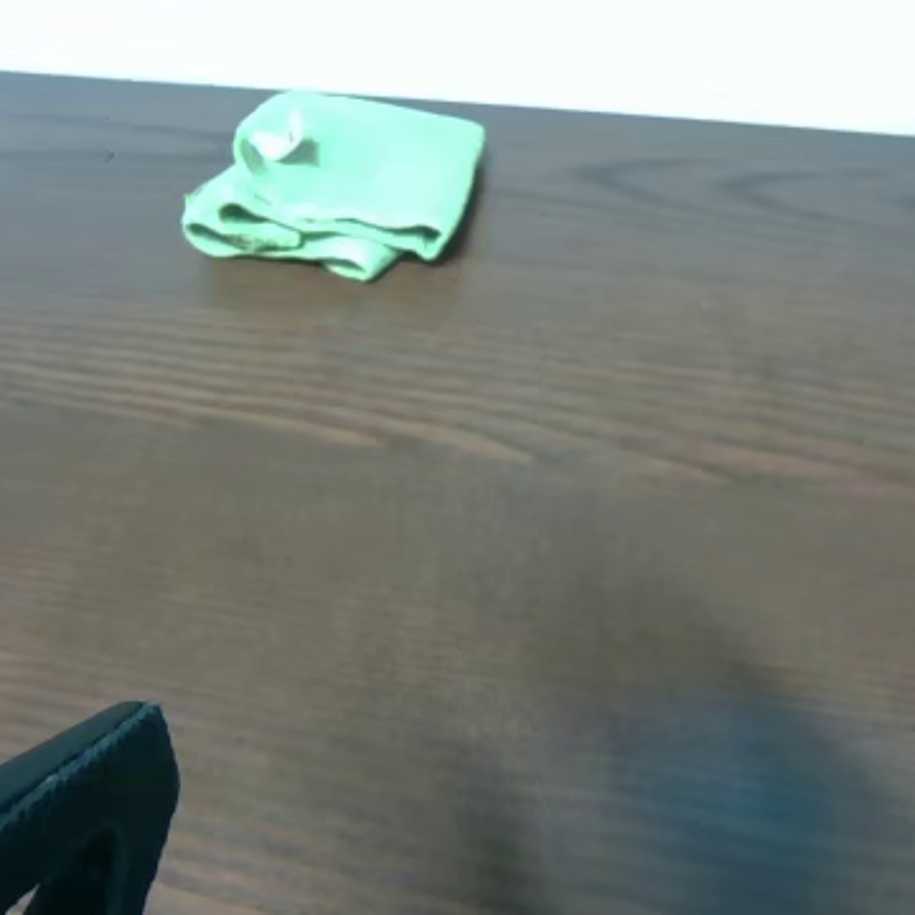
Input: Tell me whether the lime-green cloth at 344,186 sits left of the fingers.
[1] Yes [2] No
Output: [1] Yes
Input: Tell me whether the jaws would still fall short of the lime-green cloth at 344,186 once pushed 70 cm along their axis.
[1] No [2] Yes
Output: [1] No
